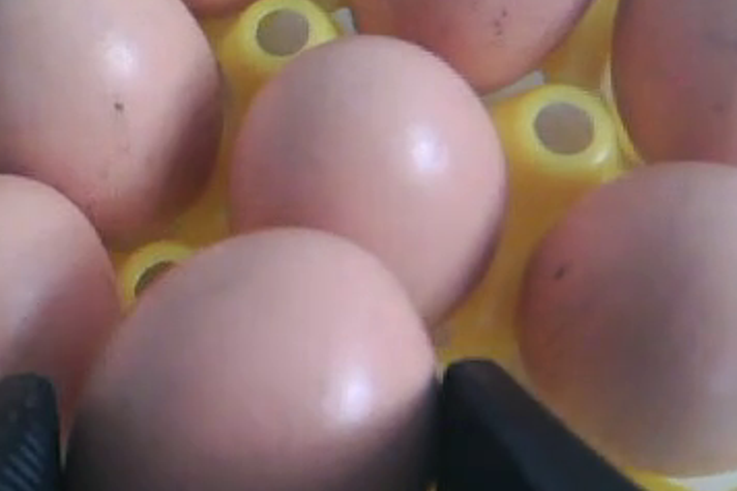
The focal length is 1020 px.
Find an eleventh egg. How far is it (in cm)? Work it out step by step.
Position in the image: (237, 326)
Endpoints: (69, 445), (431, 459)
Size in the image = sqrt((431 - 69)^2 + (459 - 445)^2) = 362 px
True size ≈ 4.0 cm
Depth = focal length * true size / size in the image = 1020 * 4.0 / 362 = 11.3 cm
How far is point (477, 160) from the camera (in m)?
0.143
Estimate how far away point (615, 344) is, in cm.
13.5
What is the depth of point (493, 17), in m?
0.155
